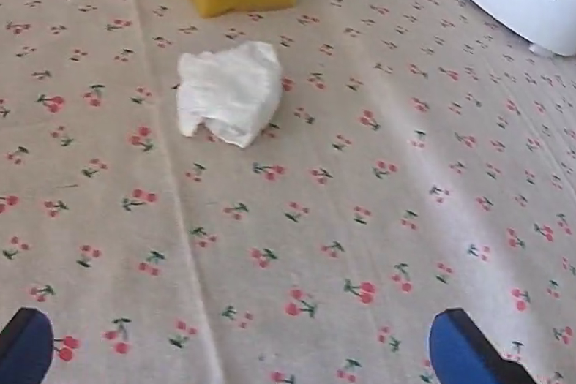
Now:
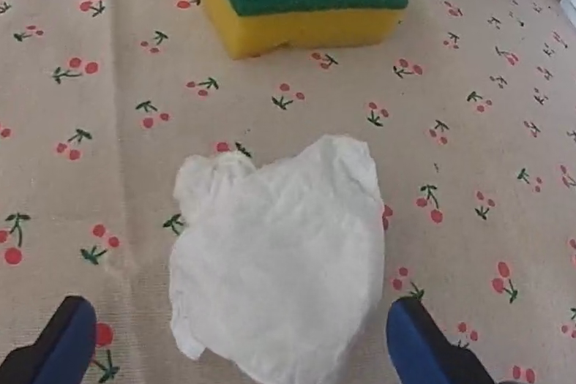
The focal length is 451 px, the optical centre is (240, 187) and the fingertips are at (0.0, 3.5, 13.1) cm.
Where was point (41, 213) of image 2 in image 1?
[109, 84]
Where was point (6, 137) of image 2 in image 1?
[84, 55]
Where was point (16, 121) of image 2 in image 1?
[89, 48]
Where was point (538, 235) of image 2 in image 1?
[392, 96]
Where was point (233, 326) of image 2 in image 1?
[205, 100]
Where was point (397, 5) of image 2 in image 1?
out of view
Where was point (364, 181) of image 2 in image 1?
[269, 57]
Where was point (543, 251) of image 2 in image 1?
[394, 104]
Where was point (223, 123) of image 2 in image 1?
[200, 45]
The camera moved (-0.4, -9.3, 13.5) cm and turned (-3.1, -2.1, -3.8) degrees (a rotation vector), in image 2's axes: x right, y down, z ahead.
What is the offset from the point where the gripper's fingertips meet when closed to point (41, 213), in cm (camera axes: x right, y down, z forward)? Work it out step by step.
Same point in image 1: (109, 84)
Lens distortion: noticeable, but triangulation still works here
Without the rotation = (109, 84) rotated by (3.1, 2.1, 3.8) degrees = (133, 51)
Disparity in y = 51 − 213 = -162 px
Pixels from centre = 51 − 187 = -136 px
Depth = (focal length × move down − pixels from centre × move ahead) / disparity = (451 × (-9.3) − (-136) × 13.5) / (-162) = (-4194.3 − (-1836)) / (-162) = -2358.3 / (-162) = 14.6 cm
Right of the camera ≈ -6.9 cm
Down from the camera ≈ 0.9 cm
Offset = (right, down, depth) − fingertips = (-6.9, 0.9, 14.6) − (0.0, 3.5, 13.1) = (-6.9, -2.6, 1.5) cm
Between the fingers? no
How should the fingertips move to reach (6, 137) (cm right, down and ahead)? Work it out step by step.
Same point in image 1: (84, 55)
Lens distortion: too large to triangulate
Depth ≈ 14.6 cm
Right of the camera ≈ -8.4 cm
Down from the camera ≈ -1.8 cm
Offset = (right, down, depth) − fingertips = (-8.4, -1.8, 14.6) − (0.0, 3.5, 13.1) = (-8.4, -5.3, 1.5) cm
Between the fingers? no
